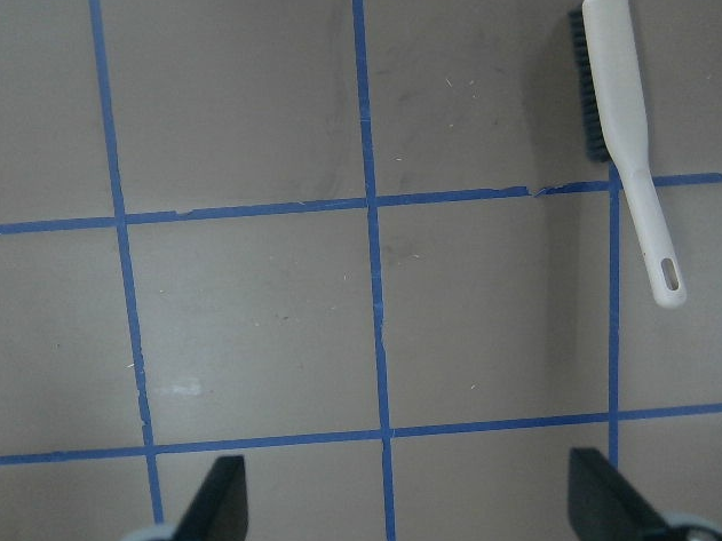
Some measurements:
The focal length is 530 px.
Input: Give me the depth of the spot at <293, 303>. [meters] Round it. Digits only.
Output: 0.53
Input: Please report the distance between the lens and the spot at <488, 140>. [meters] Round it. Digits only.
Output: 0.51
Input: does the camera sit more than 1 metre from the spot at <574, 216>
Return a boolean.
Output: False
Input: Checking: how far is the spot at <17, 98> from my camera right now? [meters] Round it. Digits only.
Output: 0.50
Input: Estimate the camera's range to the spot at <525, 410>. [meters] Round it. Digits only.
Output: 0.55
